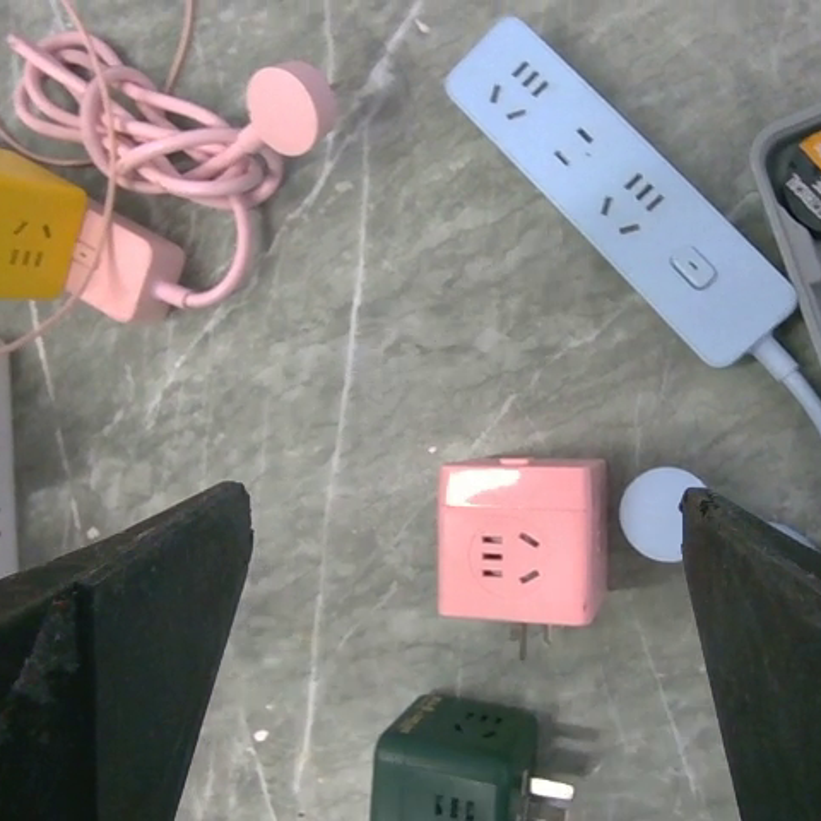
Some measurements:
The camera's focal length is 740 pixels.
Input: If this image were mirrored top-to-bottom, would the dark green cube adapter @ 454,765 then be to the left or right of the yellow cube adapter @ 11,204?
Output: right
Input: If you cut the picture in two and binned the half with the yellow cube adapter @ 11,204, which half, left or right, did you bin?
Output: left
